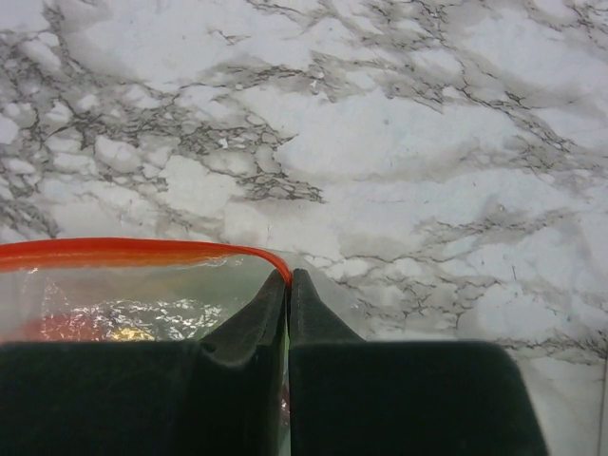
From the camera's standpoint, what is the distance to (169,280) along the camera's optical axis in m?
0.285

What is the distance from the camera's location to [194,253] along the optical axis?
0.944 ft

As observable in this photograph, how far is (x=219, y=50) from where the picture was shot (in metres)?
0.299

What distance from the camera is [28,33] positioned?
295 mm

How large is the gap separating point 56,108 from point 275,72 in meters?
0.175

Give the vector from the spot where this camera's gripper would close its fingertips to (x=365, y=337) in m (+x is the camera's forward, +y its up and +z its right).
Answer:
(0.136, -0.063, 0.051)

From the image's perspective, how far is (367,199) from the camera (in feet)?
0.961

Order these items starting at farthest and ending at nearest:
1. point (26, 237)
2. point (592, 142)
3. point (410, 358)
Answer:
point (592, 142) → point (26, 237) → point (410, 358)

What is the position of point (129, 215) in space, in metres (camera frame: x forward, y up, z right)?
(0.286, 0.011, -0.136)

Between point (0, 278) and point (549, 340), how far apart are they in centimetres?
42.6

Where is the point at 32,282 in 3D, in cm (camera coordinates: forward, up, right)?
(28.1, -4.0, -20.9)

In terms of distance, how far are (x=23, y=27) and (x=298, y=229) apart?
273 millimetres

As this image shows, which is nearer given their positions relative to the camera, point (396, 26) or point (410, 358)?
point (410, 358)

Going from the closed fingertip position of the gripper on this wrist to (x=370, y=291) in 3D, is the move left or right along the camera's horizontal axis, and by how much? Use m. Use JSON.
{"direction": "right", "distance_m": 0.056}

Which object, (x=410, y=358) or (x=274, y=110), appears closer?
(x=410, y=358)

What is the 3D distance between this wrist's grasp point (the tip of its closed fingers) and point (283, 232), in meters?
0.141

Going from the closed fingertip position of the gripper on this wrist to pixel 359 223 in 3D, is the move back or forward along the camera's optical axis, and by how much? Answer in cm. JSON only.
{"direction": "forward", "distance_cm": 14.2}

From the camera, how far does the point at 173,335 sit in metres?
0.276

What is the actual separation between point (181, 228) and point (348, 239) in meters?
0.128

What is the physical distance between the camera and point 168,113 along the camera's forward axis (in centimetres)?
29.3

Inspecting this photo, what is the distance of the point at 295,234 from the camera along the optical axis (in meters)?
0.289

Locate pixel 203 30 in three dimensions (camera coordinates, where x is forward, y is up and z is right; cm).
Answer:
(30.0, 16.1, -8.3)

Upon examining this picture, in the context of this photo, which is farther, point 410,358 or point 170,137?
point 170,137

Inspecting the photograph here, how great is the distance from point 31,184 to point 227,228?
156 mm

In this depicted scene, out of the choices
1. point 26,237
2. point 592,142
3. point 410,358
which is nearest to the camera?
point 410,358

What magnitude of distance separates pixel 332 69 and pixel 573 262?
0.247m

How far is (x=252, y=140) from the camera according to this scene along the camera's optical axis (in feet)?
0.964
